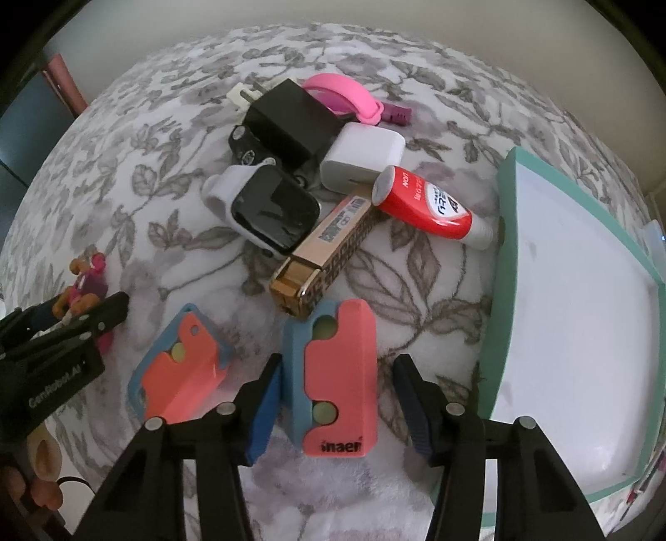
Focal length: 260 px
whats closer to the camera point (166, 344) or point (325, 196)
point (166, 344)
Along the camera's optical axis, how much farther is point (437, 230) than point (446, 442), in inches?
roughly 2.3 inches
camera to point (160, 377) distance pls
In inches, please.
roughly 4.0 inches
Of point (378, 301) and point (279, 288), which sits deeper in the scene?
point (378, 301)
Calculate the distance from point (279, 288) to point (437, 230). In inches, please.
roughly 3.2 inches
